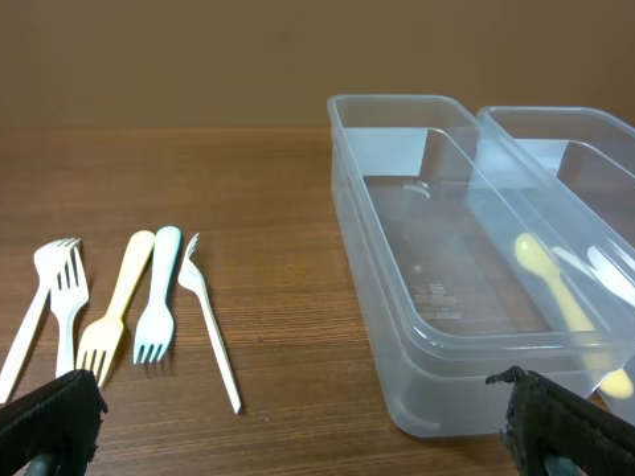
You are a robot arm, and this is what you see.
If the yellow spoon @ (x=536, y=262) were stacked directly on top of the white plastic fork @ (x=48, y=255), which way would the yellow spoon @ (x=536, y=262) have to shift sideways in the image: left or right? left
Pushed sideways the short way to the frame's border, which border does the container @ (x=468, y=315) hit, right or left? right
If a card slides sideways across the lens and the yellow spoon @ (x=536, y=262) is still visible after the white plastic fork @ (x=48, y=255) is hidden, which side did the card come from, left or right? left
